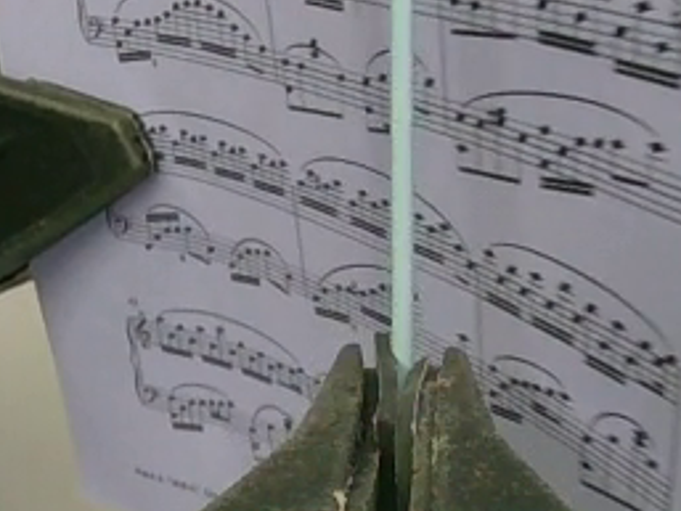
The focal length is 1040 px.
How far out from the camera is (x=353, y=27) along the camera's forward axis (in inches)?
7.37

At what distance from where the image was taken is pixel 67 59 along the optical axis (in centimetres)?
23.6

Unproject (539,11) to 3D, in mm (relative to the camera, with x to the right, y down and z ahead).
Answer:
(31, -38, 161)

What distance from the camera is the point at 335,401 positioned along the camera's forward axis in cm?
11.9

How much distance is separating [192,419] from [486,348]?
0.09 metres

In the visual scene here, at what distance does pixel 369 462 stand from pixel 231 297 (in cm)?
13.9

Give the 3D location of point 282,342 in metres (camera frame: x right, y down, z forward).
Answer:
(-0.013, 0.020, 0.236)

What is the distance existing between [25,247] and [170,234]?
0.04 meters

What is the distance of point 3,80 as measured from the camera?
243mm

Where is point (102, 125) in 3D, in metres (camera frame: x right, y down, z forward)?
(-0.050, -0.028, 0.228)

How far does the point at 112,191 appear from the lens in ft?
0.77

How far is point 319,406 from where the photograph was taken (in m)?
0.12

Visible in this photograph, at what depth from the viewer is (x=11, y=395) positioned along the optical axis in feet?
2.55

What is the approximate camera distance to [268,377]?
243 millimetres

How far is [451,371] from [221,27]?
104mm

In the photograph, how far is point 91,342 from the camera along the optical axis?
0.887ft
